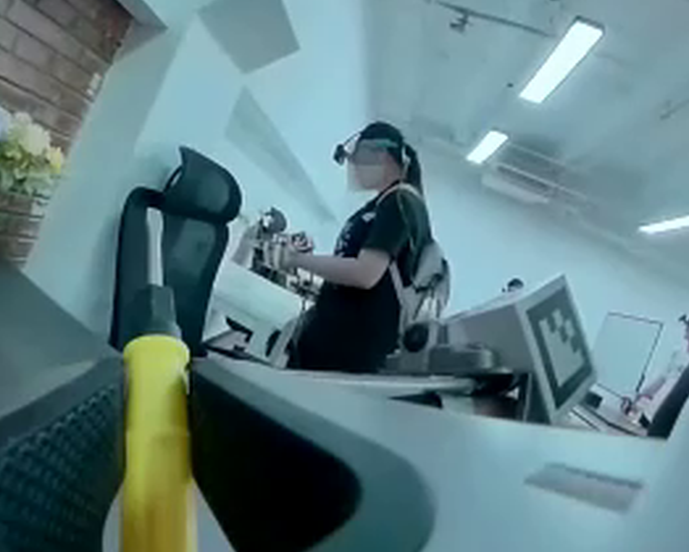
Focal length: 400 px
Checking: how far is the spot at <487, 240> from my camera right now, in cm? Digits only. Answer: 571.8
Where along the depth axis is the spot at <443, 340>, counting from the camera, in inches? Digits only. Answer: 10.2
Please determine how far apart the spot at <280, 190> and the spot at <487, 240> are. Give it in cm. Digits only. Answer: 362.5
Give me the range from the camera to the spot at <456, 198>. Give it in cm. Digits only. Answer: 571.5
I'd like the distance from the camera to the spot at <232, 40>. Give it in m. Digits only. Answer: 0.999
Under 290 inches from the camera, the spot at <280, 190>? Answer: yes
